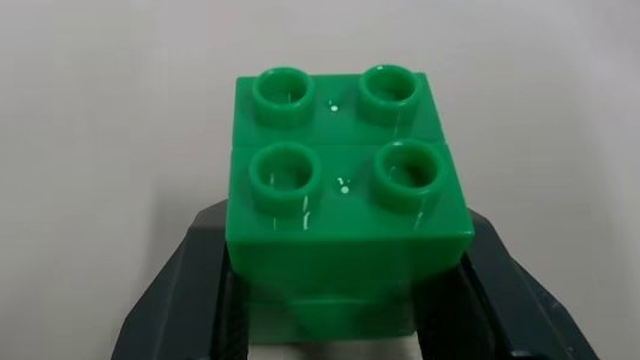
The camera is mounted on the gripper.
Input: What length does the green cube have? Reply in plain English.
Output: About 0.049 m, I think.
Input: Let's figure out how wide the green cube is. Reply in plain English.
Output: 0.034 m or so.
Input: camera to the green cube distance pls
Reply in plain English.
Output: It's roughly 0.067 m from the lens.
